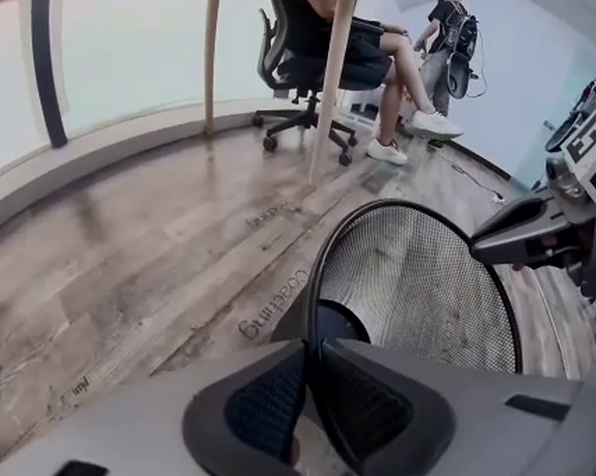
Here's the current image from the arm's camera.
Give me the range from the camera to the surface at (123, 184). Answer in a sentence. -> The estimated depth of the surface at (123, 184) from the camera is 607 mm.
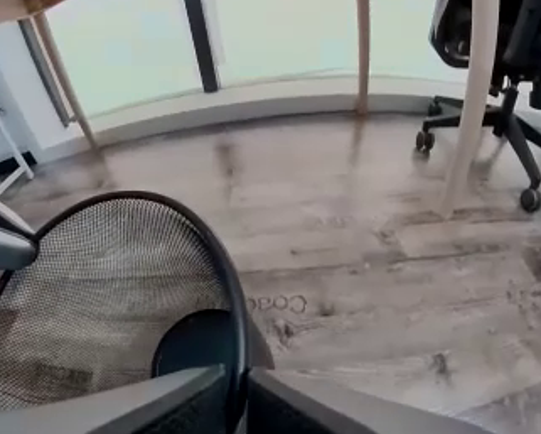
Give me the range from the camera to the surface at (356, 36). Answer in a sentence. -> The estimated depth of the surface at (356, 36) from the camera is 1187 mm.
